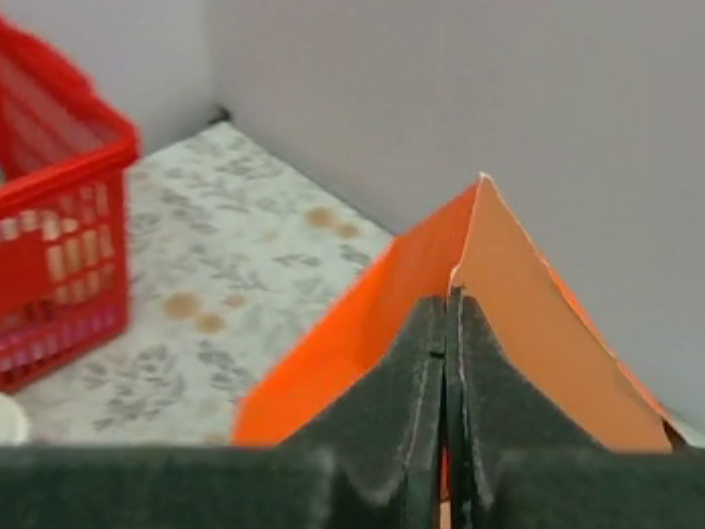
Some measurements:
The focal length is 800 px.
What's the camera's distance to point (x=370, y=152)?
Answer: It's 948 millimetres away.
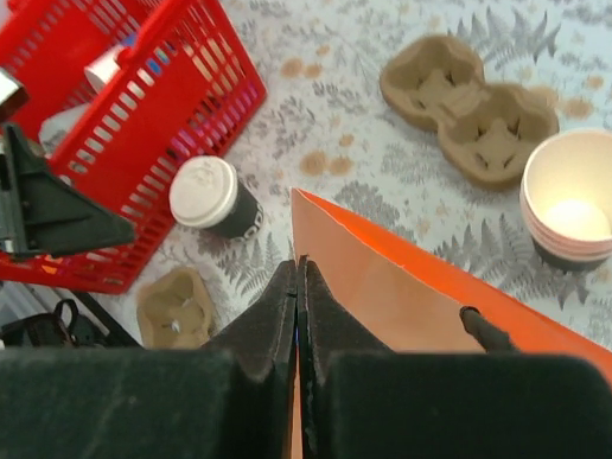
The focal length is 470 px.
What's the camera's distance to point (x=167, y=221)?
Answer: It's 673 millimetres away.
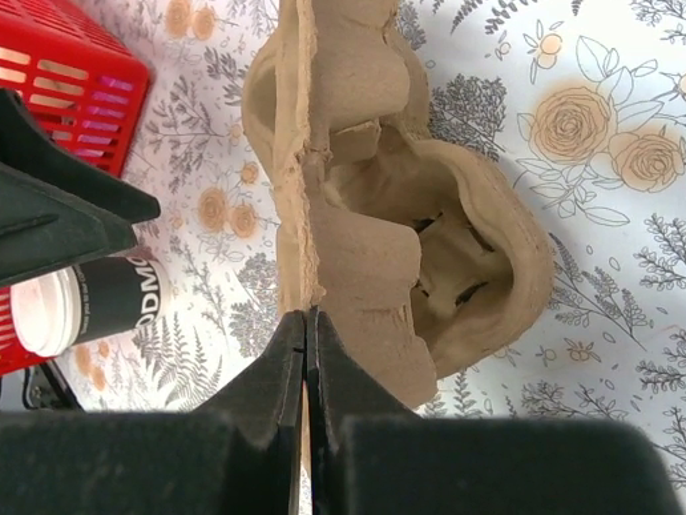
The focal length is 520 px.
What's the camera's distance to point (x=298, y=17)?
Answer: It's 171 millimetres away.
